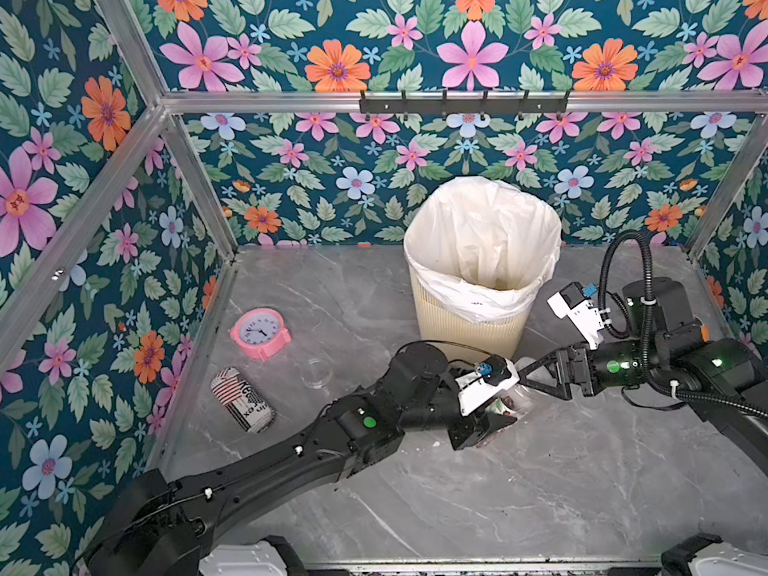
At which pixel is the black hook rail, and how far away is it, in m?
(402, 104), 0.937 m
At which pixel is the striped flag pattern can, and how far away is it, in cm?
(236, 392), 93.6 cm
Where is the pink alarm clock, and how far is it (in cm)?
(259, 333), 103.2 cm
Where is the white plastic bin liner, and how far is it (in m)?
(475, 248), 0.972 m
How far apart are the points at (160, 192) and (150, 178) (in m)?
0.041
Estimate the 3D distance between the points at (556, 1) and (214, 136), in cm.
71.5
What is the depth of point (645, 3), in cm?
82.5
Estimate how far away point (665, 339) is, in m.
0.550
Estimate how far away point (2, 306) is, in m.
0.627
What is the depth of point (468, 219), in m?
0.972
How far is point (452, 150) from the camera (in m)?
1.059
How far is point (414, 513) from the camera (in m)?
0.834
